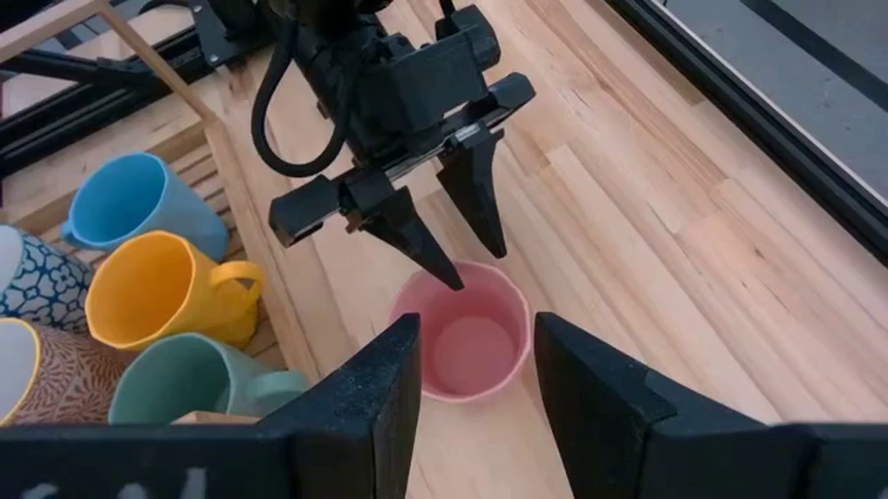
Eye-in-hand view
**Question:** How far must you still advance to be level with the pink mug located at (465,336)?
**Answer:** Estimated 21.5 centimeters.

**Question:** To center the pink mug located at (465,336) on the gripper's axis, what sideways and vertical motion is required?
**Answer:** Shift 0.7 centimeters right and 13.1 centimeters down.

